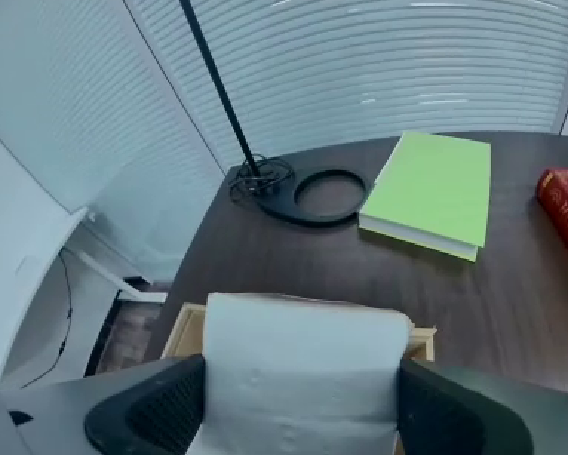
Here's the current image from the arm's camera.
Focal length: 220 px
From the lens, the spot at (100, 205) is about 37 inches away.
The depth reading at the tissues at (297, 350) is 3 inches.
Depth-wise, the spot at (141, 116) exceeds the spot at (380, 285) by 14 inches.
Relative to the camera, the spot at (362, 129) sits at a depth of 22 inches.
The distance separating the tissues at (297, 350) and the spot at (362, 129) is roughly 24 inches.
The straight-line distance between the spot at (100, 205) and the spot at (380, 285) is 50 inches.
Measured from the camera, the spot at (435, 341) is 7 inches away.
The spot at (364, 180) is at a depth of 14 inches.
